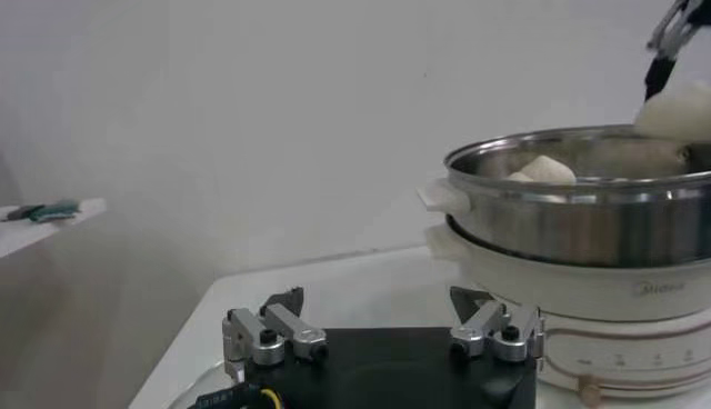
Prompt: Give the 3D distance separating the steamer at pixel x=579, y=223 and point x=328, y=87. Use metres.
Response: 0.482 m

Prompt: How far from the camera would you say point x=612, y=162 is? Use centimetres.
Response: 48.1 cm

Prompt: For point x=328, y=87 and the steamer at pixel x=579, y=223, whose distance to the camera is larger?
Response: point x=328, y=87

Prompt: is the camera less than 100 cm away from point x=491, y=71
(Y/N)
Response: Y

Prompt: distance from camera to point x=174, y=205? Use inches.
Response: 27.5 in

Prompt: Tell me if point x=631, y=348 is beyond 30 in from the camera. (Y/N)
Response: N

